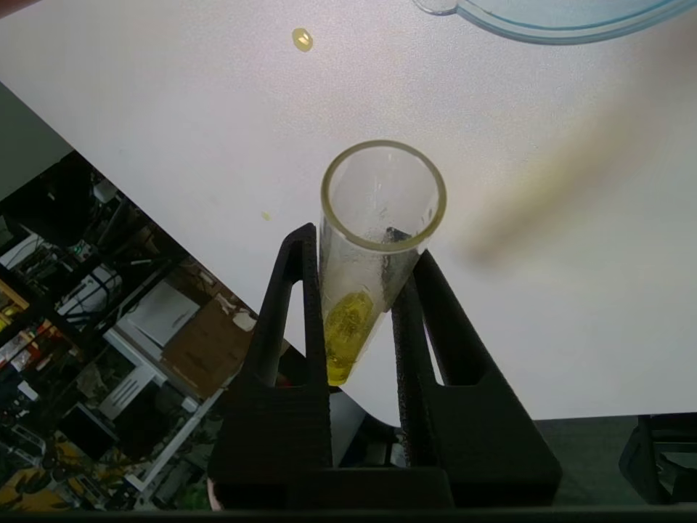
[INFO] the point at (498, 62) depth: 17cm.
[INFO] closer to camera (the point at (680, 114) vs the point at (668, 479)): The point at (680, 114).
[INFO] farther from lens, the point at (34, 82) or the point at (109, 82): The point at (34, 82).
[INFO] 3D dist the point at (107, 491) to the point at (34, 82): 279cm.
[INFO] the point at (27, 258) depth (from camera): 243cm.
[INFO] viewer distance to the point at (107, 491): 252cm.
